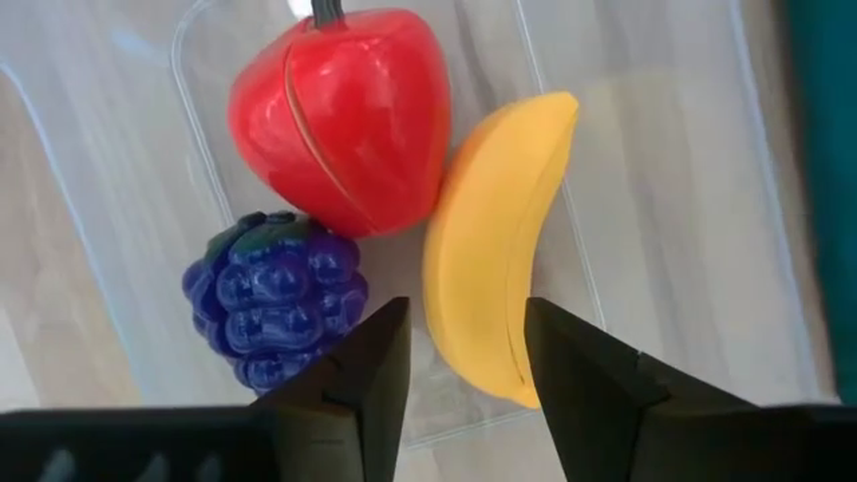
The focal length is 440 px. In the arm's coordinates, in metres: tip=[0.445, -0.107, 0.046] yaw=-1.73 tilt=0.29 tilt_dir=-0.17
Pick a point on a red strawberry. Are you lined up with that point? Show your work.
Red strawberry: at (342, 114)
Spot straight below the gripper: (466, 306)
Gap right in the picture ≈ -0.031 m
Gap up in the picture ≈ 0.050 m
Picture right, in the arm's axes = (cos(yaw), sin(yaw)) = (cos(-1.73), sin(-1.73)) = (-0.159, -0.987)
Picture up, in the arm's axes = (-sin(yaw), cos(yaw)) = (0.987, -0.159)
Move = gap right × picture right + gap up × picture up = -0.031 × (-0.159, -0.987) + 0.050 × (0.987, -0.159) = (0.054, 0.023) m
Target = tip + move = (0.445, -0.107) + (0.054, 0.023) = (0.499, -0.084) m
Distance to move = √(0.054² + 0.023²) = 0.059 m
Lined up (within 0.02 m)? 0.059 ≥ 0.02, so no
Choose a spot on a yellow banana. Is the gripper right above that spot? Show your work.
Yellow banana: at (496, 255)
Spot straight below the gripper: (466, 306)
Gap right in the picture ≈ 0.008 m
Gap up in the picture ≈ 0.015 m
Picture right, in the arm's axes = (cos(yaw), sin(yaw)) = (cos(-1.73), sin(-1.73)) = (-0.159, -0.987)
Picture up, in the arm's axes = (-sin(yaw), cos(yaw)) = (0.987, -0.159)
Move = gap right × picture right + gap up × picture up = 0.008 × (-0.159, -0.987) + 0.015 × (0.987, -0.159) = (0.014, -0.010) m
Target = tip + move = (0.445, -0.107) + (0.014, -0.010) = (0.459, -0.117) m
Distance to move = √(0.014² + (-0.010)²) = 0.017 m
Lined up (within 0.02 m)? 0.017 < 0.02, so yes
